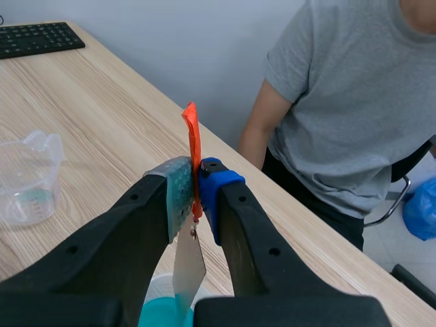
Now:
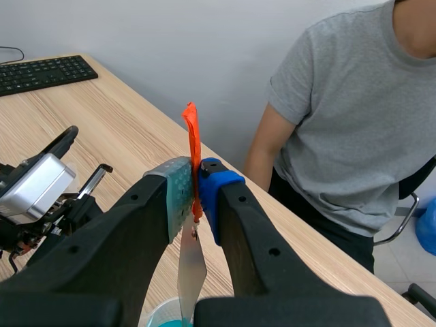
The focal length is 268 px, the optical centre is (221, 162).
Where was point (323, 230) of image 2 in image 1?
[315, 211]
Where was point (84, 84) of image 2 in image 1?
[69, 54]
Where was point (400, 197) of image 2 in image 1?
[392, 180]
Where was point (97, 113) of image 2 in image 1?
[84, 84]
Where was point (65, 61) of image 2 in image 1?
[49, 28]
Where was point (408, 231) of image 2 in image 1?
[396, 214]
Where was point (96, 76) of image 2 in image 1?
[83, 45]
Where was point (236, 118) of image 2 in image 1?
[230, 97]
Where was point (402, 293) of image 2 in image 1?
[390, 273]
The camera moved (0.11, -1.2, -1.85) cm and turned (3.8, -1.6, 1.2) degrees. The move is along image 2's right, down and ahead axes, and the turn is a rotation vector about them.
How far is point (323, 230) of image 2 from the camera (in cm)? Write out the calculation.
In image 1: (315, 211)
Lens distortion: small
Corrected for the turn = (315, 211) rotated by (-3.8, 1.6, -1.2) degrees = (326, 228)
Disparity in x = 326 - 323 = 3 px, too small to triangulate
Estimated depth ≈ 74.4 cm
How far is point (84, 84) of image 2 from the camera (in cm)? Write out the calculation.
In image 1: (69, 54)
Lens distortion: small
Corrected for the turn = (69, 54) rotated by (-3.8, 1.6, -1.2) degrees = (80, 79)
Disparity in y = 79 - 84 = -5 px, too small to triangulate
Estimated depth ≈ 70.8 cm
